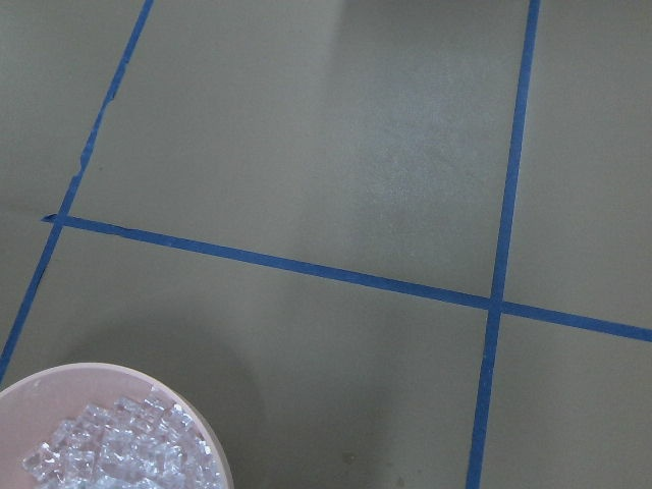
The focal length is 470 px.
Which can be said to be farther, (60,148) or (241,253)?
(60,148)

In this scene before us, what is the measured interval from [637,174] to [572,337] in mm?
159

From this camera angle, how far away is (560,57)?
1.479 ft

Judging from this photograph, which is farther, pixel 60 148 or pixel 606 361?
pixel 60 148

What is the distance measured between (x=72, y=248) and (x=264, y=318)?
194 millimetres

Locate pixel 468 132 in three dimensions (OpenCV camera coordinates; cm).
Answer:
(13.0, -10.2, 43.6)

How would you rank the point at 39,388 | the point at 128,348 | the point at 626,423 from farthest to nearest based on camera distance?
1. the point at 128,348
2. the point at 626,423
3. the point at 39,388

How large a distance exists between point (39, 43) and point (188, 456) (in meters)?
0.460

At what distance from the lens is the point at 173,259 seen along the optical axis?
0.425 metres

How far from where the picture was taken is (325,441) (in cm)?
37.1

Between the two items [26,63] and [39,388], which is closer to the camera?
[39,388]

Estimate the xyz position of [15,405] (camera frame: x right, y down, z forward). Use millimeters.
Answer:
(-212, 111, 320)

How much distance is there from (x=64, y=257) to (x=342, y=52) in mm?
331

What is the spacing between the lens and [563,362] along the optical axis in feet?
1.225

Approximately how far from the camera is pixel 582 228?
1.321 ft

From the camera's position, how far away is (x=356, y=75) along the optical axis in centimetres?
46.3

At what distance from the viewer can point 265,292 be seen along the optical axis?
409 millimetres

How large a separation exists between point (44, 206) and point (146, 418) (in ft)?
0.773

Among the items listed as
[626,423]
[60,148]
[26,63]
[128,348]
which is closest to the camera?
[626,423]

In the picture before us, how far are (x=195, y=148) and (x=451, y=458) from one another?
353mm

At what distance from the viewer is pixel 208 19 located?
0.498 m

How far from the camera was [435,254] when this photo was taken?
0.406 meters

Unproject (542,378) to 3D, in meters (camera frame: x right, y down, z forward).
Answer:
(0.170, 0.107, 0.371)
